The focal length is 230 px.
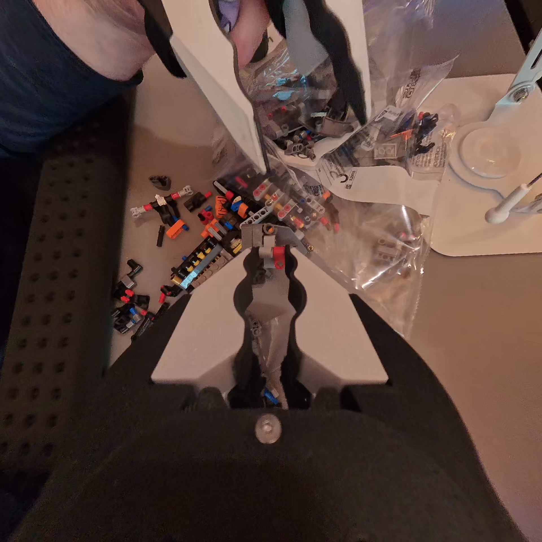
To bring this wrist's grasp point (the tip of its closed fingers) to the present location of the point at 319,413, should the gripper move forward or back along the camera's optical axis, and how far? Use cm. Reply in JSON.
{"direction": "back", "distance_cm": 10.0}

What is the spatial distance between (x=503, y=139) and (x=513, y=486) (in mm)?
335

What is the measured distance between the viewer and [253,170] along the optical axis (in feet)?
0.735

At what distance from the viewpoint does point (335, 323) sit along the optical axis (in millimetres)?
81

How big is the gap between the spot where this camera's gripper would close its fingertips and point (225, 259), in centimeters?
8.1

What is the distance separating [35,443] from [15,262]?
214 millimetres

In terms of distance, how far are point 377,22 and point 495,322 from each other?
366 millimetres

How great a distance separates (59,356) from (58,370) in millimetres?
11

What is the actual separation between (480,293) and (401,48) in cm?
32.7

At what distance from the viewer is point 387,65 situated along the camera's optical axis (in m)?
0.296

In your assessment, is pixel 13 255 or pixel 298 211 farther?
pixel 13 255

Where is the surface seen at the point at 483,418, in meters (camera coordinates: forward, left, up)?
(0.202, -0.189, -0.131)

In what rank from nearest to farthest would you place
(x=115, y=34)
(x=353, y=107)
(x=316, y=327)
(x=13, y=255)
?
(x=316, y=327)
(x=353, y=107)
(x=115, y=34)
(x=13, y=255)

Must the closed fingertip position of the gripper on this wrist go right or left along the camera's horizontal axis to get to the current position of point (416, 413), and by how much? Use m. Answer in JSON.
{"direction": "right", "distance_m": 0.035}

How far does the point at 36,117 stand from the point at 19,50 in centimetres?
6.1

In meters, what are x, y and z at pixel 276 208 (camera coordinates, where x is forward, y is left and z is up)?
(0.223, -0.005, 0.061)

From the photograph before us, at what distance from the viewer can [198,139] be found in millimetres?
284

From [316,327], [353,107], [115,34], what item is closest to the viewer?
[316,327]

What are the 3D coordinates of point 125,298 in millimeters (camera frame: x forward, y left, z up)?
(237, 152, -29)

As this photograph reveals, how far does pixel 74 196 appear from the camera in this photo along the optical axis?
246mm

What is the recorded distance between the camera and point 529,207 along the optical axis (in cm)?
22.5

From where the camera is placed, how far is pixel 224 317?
8.3 centimetres

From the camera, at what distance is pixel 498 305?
0.223 meters

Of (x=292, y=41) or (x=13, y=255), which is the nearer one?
(x=292, y=41)

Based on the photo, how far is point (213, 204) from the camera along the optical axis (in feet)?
0.865

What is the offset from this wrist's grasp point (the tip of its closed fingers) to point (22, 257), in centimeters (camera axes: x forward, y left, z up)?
(13.8, 31.8, 0.2)

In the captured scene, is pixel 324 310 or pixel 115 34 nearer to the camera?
pixel 324 310
